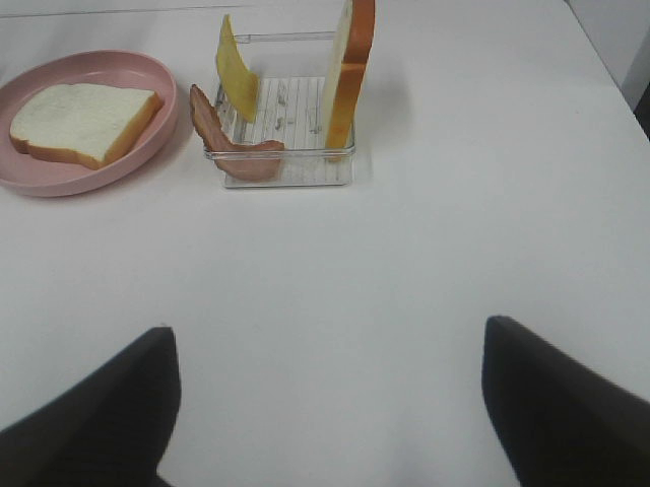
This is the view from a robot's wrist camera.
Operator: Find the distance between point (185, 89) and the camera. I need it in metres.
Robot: 0.578 m
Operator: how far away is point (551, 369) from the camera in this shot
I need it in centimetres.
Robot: 9.2 cm
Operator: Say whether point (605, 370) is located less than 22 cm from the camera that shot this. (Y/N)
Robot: N
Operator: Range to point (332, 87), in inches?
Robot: 18.0 in
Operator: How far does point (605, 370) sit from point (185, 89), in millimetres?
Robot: 488 mm
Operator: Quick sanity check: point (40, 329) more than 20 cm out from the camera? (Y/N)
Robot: Y
